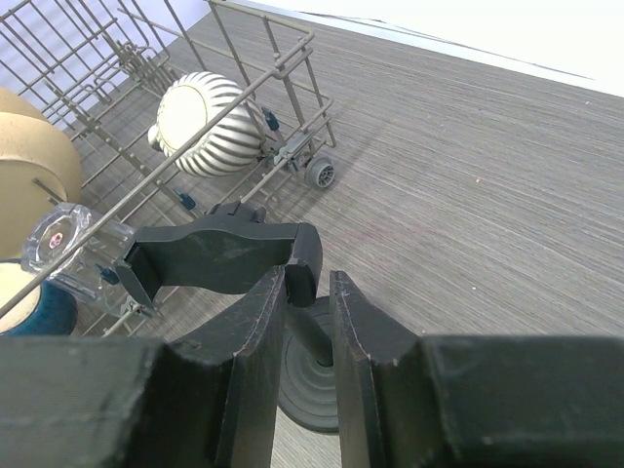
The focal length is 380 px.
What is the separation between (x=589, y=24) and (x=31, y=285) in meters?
0.565

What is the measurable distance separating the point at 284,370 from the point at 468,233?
20.6 cm

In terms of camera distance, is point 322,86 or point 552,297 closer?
point 552,297

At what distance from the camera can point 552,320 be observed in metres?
0.296

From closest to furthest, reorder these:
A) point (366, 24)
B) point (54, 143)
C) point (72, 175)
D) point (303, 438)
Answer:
point (303, 438) → point (54, 143) → point (72, 175) → point (366, 24)

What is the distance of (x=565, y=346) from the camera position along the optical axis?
1.34 inches

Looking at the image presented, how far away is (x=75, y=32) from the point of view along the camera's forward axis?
0.657m

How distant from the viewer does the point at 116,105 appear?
63.3cm

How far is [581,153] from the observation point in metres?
0.366

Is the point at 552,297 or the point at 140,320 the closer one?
the point at 552,297

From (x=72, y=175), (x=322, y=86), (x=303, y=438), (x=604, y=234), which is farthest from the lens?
(x=322, y=86)

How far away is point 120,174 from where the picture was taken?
526 mm

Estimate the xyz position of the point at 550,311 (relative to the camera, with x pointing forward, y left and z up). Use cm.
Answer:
(30.0, -18.8, -6.2)

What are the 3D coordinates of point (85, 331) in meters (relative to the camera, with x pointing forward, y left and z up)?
(0.386, 0.233, -0.100)

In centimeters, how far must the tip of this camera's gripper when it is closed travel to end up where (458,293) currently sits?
22.1

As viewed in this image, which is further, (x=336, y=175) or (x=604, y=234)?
(x=336, y=175)

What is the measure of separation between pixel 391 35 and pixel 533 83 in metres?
0.220

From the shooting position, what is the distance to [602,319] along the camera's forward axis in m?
0.288

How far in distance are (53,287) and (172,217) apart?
0.519 ft

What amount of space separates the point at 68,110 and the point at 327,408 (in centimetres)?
61.5

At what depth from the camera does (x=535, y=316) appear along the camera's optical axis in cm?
30.1

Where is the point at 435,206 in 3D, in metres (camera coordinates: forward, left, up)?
(0.378, -0.121, 0.027)

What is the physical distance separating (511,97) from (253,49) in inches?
15.71

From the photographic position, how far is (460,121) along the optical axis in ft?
1.398

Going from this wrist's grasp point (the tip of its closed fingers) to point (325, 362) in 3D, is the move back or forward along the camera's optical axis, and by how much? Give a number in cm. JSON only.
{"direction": "forward", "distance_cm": 14.7}

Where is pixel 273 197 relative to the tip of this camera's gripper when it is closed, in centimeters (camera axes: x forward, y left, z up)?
(28.0, 4.2, 5.8)

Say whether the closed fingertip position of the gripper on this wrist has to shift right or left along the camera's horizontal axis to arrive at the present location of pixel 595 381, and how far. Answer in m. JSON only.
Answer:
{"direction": "right", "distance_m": 0.027}
